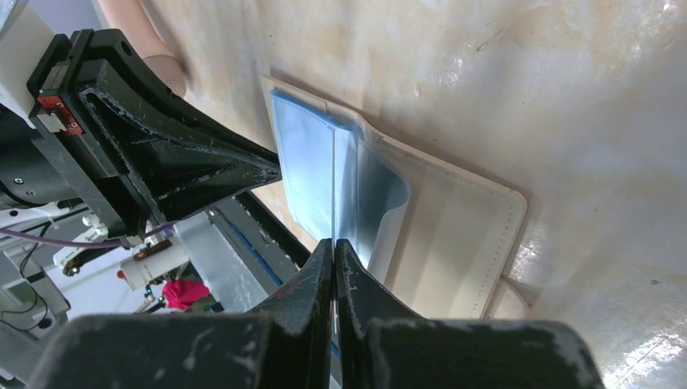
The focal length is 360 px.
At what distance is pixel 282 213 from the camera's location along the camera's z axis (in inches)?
11.44

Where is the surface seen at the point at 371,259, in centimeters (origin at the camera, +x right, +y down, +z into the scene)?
(1.5, 3.4, 18.7)

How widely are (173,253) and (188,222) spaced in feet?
1.187

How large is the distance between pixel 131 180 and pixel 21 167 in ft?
0.153

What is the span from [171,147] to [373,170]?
11.8 cm

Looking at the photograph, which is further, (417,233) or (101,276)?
(101,276)

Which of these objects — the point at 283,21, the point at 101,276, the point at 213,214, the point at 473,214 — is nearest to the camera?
the point at 473,214

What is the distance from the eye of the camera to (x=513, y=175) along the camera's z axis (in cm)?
11.3

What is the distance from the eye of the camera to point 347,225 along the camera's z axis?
190mm

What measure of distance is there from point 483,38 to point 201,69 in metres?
0.262

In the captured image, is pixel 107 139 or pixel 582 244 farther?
pixel 107 139

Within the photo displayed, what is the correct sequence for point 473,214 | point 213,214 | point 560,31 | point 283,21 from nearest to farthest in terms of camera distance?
point 560,31 → point 473,214 → point 283,21 → point 213,214

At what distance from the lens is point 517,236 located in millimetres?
122

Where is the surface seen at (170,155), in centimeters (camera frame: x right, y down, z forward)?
(-9.9, -2.3, 20.3)

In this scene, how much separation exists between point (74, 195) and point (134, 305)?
3.402 meters

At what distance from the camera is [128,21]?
0.309 metres

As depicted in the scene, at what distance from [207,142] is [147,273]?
915mm

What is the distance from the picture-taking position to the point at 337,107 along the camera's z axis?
168 millimetres

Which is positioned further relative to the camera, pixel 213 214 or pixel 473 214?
pixel 213 214

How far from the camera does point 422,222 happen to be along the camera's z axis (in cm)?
15.7

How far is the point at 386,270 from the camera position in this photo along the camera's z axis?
0.191 m

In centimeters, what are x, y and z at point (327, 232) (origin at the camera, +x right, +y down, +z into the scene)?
(-0.9, 2.3, 21.4)

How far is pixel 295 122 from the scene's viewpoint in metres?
0.192
